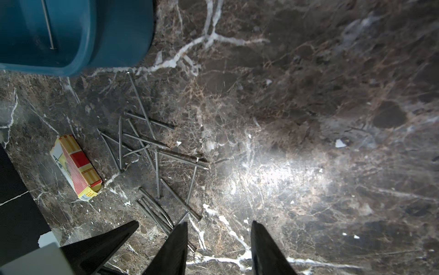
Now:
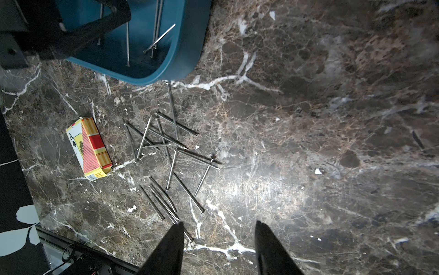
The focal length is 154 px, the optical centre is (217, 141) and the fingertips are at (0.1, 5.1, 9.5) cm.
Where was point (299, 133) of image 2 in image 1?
[303, 93]
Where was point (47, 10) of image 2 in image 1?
out of view
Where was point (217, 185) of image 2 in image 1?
[211, 185]
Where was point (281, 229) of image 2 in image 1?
[300, 229]
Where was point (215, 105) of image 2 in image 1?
[187, 84]
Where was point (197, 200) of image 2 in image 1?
[192, 207]
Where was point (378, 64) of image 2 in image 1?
out of view
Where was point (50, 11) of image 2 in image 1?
out of view
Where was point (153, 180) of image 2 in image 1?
[144, 190]
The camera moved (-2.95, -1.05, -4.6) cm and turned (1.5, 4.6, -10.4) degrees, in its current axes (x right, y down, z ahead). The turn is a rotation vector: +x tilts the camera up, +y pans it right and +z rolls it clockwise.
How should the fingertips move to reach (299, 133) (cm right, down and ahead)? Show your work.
In image 1: (303, 93)
Lens distortion: small, but non-square pixels can throw off triangulation
Estimated depth ≈ 16.6 cm
Right of the camera = (x - centre x) · depth / focal length = (299 - 217) · 16.6 / 154 = 8.8 cm
Down from the camera = (y - centre y) · depth / focal length = (133 - 141) · 16.6 / 154 = -0.9 cm
From the fingertips = (right, down, depth) - fingertips = (8.8, -0.9, 16.6) - (0.1, 5.1, 9.5) = (8.7, -6.0, 7.1) cm
Between the fingers? no
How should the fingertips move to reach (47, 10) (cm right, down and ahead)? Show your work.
In image 1: out of view, so can't triangulate
Estimated depth ≈ 11.7 cm
Right of the camera ≈ -13.0 cm
Down from the camera ≈ -9.2 cm
From the fingertips = (right, down, depth) - fingertips = (-13.0, -9.2, 11.7) - (0.1, 5.1, 9.5) = (-13.1, -14.3, 2.2) cm
Between the fingers? no
